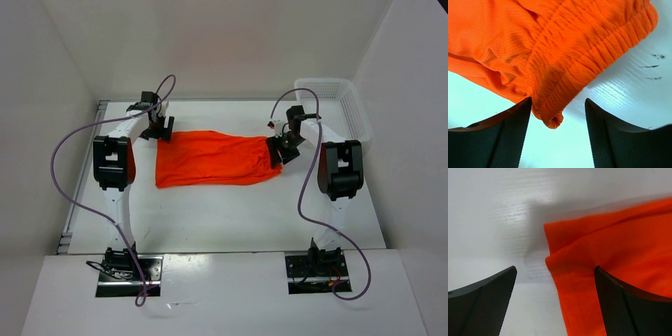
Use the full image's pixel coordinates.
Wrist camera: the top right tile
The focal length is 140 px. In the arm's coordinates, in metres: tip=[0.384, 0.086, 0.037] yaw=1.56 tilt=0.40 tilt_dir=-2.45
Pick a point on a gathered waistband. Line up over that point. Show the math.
Gathered waistband: pixel (588, 45)
Going straight down, the gripper lands at: (557, 100)
Gap right in the image ~ 0.027 m
Gap up in the image ~ 0.066 m
Image right, in the arm's axes = (cos(yaw), sin(yaw)) = (cos(1.56), sin(1.56)) = (0.011, 1.000)
Image up, in the arm's axes = (-sin(yaw), cos(yaw)) = (-1.000, 0.011)
Move = gap right * image right + gap up * image up = 0.027 * (0.011, 1.000) + 0.066 * (-1.000, 0.011) = (-0.066, 0.028) m
Target = tip + move = (0.384, 0.086) + (-0.066, 0.028) = (0.318, 0.114) m
Length of the move = sqrt((-0.066)**2 + 0.028**2) = 0.072 m
Lined up before the move (within 0.02 m)? 0.072 >= 0.02, so no
